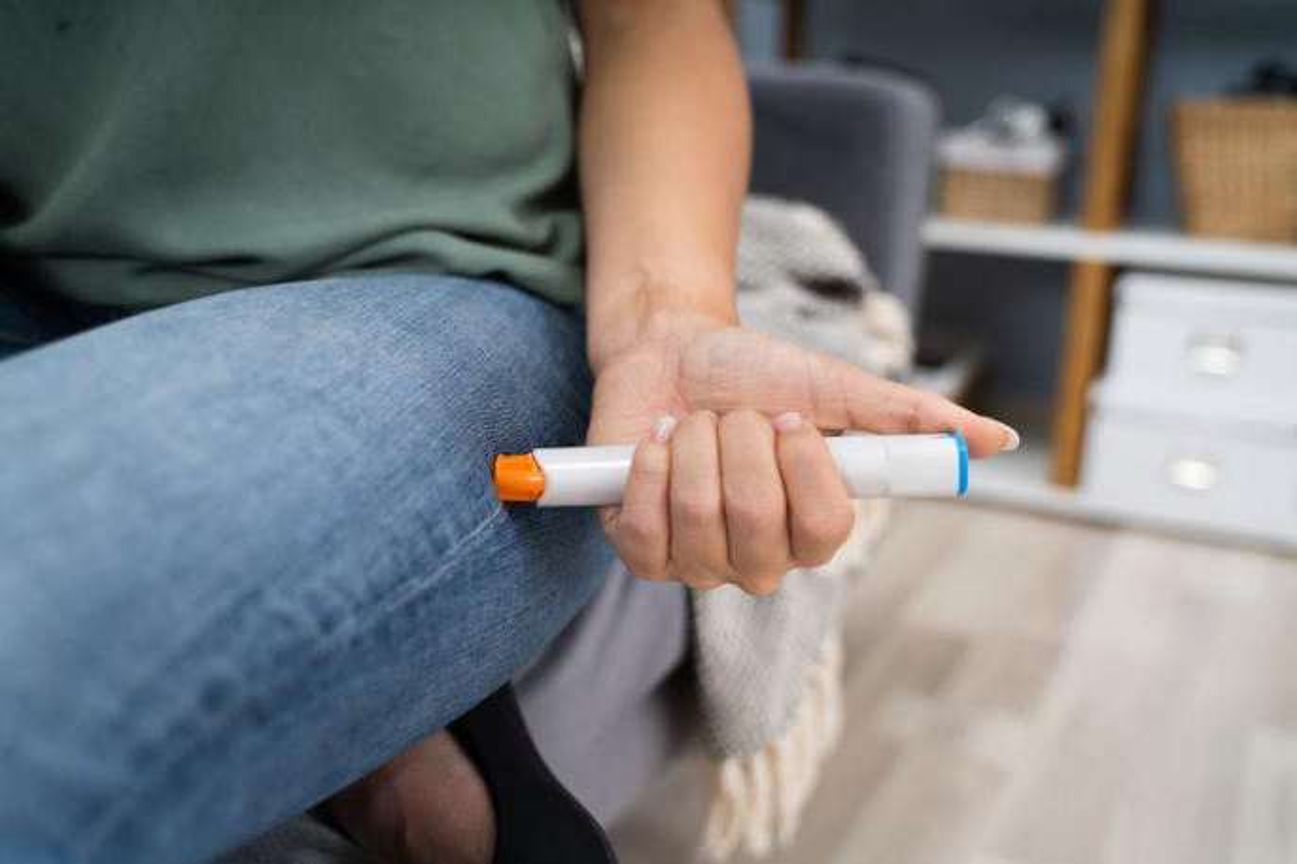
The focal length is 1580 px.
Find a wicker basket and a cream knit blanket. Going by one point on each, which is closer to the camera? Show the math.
Wicker basket: pixel (997, 195), depth ≈ 206.0 cm
Cream knit blanket: pixel (793, 622), depth ≈ 102.1 cm
Compare the depths: 102.1 < 206.0
Closer: cream knit blanket
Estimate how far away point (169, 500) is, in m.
0.60
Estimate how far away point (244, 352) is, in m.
0.65
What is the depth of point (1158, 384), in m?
1.88
